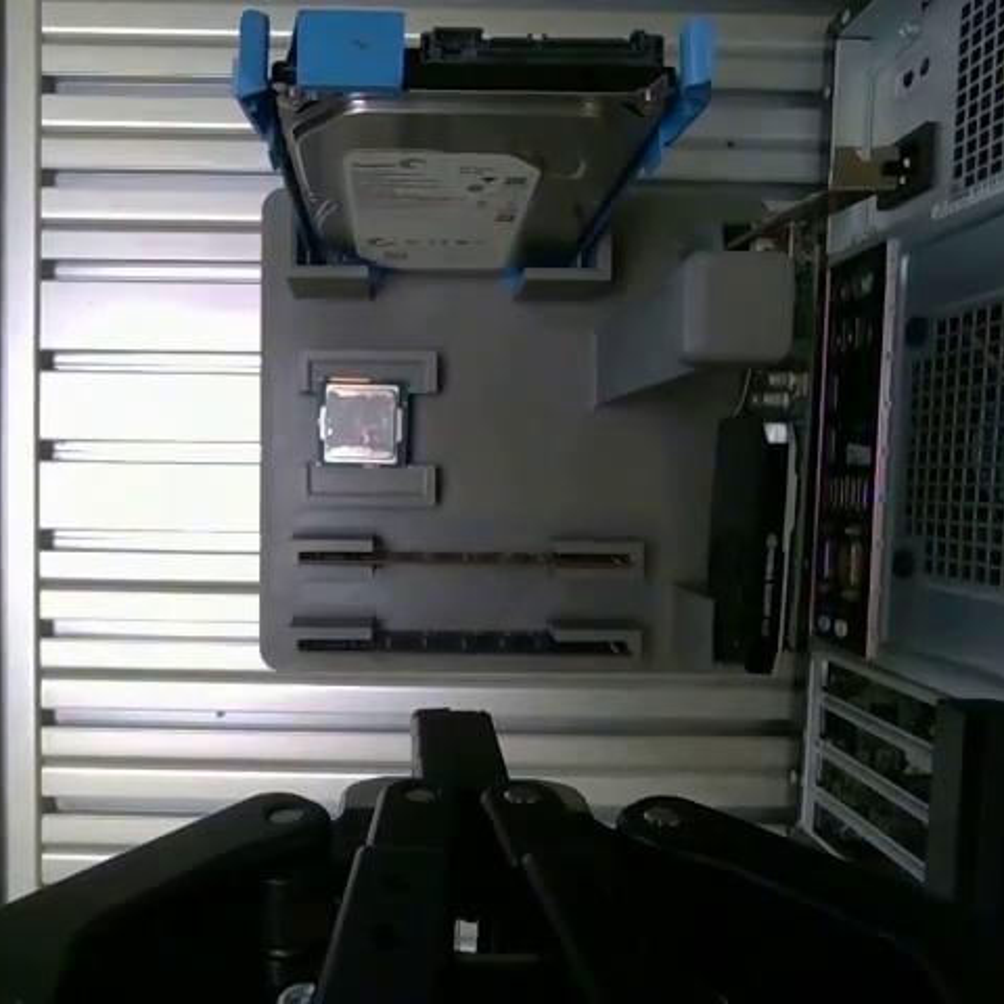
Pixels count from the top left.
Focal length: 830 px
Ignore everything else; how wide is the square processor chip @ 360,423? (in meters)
0.034 m
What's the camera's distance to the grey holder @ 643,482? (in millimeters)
353 mm
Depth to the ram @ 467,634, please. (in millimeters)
355 mm
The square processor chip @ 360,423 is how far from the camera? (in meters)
0.341 m
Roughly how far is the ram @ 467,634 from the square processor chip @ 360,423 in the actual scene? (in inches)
4.0 in
